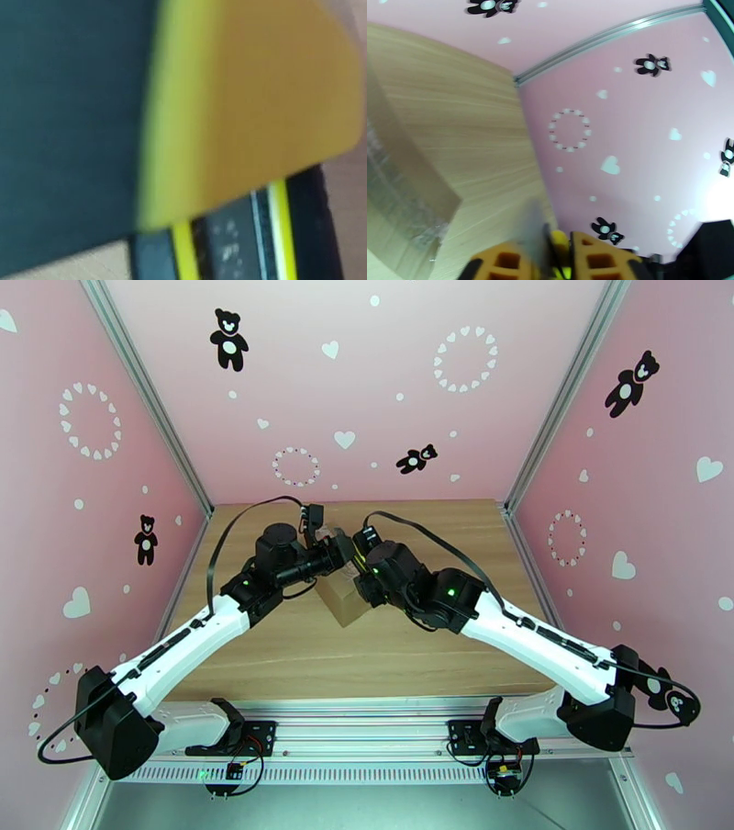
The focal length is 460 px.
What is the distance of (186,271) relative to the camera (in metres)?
0.067

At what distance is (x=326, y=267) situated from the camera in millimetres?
66

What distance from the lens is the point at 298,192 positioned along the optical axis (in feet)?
0.223

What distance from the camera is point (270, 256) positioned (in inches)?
2.65

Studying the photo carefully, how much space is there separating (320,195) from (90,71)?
0.042 metres

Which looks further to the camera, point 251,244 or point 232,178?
point 251,244

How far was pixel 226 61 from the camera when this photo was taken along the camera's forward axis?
1.79 inches

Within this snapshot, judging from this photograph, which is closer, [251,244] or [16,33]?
[16,33]

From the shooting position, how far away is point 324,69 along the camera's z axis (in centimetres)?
6.1

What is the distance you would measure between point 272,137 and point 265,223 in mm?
21

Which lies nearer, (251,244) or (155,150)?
(155,150)

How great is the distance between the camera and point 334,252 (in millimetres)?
67

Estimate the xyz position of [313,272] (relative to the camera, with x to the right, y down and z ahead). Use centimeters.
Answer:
(2.0, 2.0, 6.6)

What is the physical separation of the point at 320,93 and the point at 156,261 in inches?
1.36

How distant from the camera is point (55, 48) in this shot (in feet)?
0.139

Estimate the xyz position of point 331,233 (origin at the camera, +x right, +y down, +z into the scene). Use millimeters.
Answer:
(23, 14, 67)

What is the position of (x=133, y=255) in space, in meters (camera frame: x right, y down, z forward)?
(-0.008, 0.018, 0.070)

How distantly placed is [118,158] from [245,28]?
0.019 meters

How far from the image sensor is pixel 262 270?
0.068 metres

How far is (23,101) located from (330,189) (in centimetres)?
20.9
